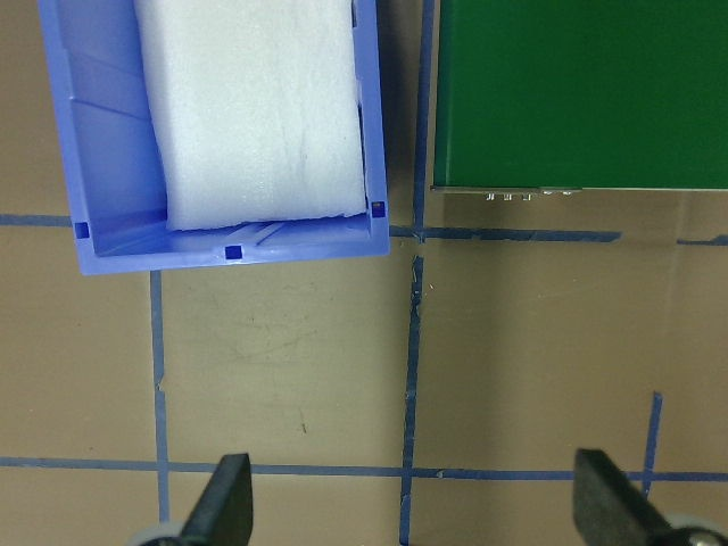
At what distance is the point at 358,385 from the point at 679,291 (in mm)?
316

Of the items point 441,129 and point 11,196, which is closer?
point 441,129

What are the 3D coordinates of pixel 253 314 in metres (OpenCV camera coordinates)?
(-0.113, 0.038, 0.497)

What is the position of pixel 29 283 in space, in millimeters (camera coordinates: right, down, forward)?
(-318, 9, 489)

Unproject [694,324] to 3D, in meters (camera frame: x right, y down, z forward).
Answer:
(0.307, 0.049, 0.506)

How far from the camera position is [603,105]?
393 millimetres

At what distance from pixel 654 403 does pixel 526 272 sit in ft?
0.619

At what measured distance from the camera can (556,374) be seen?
512mm

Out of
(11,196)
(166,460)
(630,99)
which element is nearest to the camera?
(630,99)

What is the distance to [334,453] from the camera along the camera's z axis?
0.525 meters

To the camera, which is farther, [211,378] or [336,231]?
[211,378]

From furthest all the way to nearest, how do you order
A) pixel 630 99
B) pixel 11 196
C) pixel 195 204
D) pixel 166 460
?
pixel 166 460 → pixel 11 196 → pixel 195 204 → pixel 630 99

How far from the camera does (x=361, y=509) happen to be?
537 mm

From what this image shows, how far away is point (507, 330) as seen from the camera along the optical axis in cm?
50.3

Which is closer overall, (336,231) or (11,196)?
(336,231)

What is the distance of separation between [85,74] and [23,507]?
0.445m

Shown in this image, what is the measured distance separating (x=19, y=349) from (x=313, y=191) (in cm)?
32.6

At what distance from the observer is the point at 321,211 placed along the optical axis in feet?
1.433

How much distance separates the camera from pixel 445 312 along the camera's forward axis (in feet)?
1.636

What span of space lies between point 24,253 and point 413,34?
15.72 inches

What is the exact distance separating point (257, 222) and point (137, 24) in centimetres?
17.9

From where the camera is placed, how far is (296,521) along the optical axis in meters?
0.539

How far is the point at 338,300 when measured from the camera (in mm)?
496
